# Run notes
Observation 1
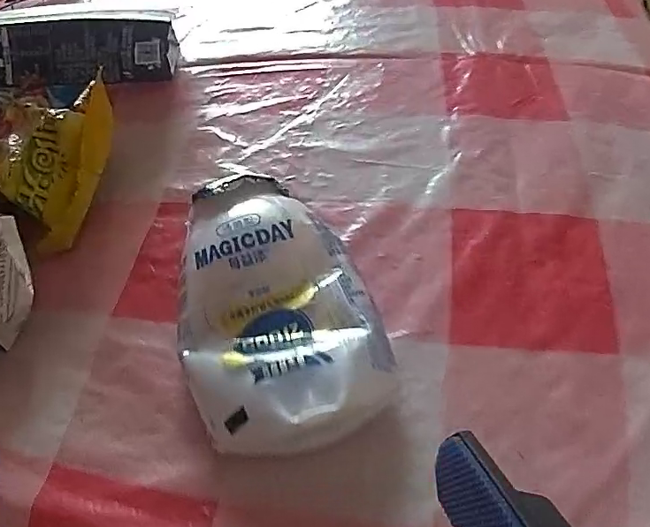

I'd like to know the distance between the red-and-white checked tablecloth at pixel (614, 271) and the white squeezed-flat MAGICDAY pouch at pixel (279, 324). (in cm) approx. 11.7 centimetres
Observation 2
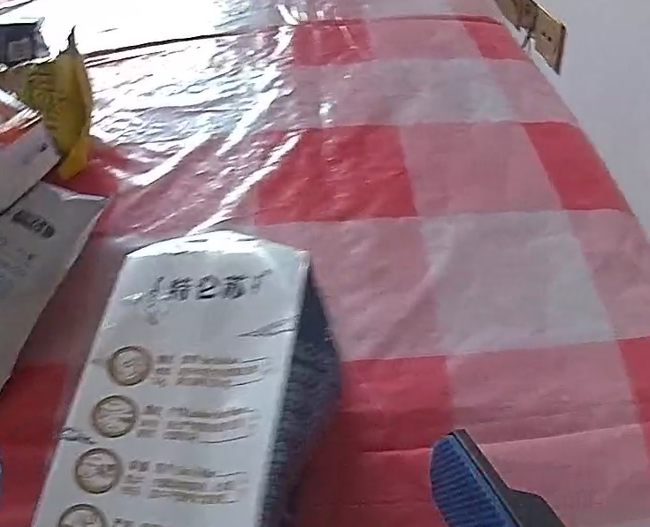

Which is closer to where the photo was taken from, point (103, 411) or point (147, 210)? point (103, 411)
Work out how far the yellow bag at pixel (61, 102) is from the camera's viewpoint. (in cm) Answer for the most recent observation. approx. 21.3 centimetres
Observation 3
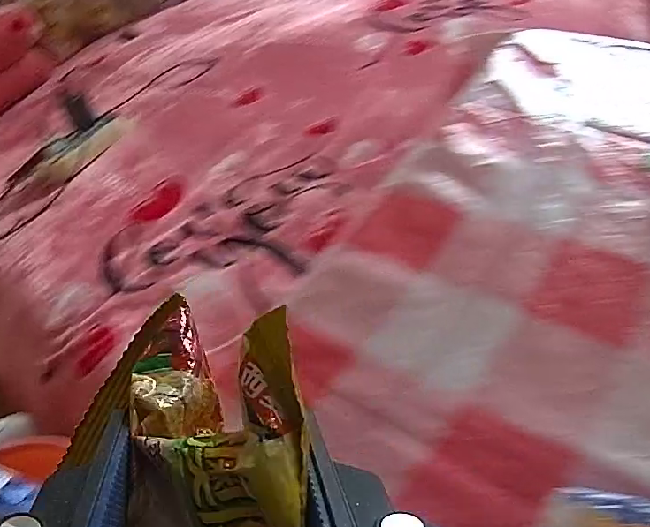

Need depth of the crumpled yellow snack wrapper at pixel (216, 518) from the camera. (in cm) approx. 8.9 centimetres
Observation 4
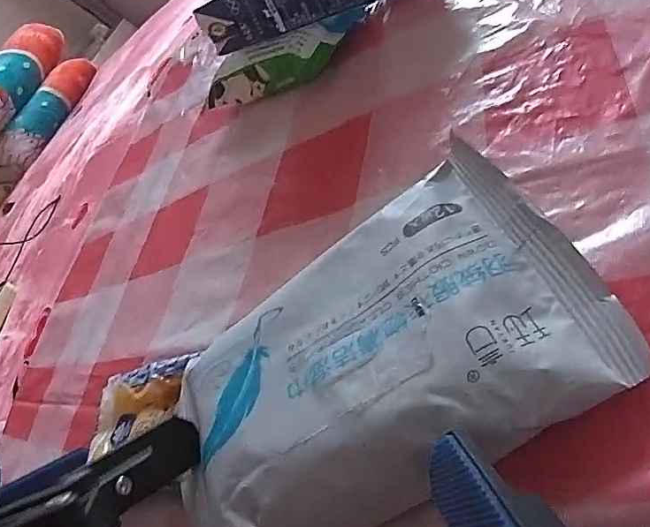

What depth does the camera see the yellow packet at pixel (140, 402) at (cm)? approx. 21.5 centimetres
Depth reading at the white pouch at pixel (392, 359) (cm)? approx. 13.7 centimetres
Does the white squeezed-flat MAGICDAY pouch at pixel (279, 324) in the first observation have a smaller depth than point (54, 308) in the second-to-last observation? yes
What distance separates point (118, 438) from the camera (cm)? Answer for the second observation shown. approx. 11.0 centimetres
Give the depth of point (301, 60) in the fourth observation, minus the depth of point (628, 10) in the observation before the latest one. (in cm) -44.5 centimetres
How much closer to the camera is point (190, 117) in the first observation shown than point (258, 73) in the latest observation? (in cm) 5.7 centimetres
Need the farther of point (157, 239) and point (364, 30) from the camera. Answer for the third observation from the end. point (364, 30)
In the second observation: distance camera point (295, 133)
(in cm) approx. 22.8 centimetres
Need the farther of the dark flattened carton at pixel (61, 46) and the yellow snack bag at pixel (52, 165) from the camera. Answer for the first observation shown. the dark flattened carton
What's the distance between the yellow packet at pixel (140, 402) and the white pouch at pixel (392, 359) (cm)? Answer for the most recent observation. approx. 12.7 centimetres
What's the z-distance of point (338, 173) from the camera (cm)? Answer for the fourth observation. approx. 23.6 centimetres
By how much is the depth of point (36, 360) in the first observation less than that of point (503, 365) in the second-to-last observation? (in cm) 5.6 centimetres
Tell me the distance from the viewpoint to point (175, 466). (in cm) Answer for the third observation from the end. approx. 10.5 centimetres
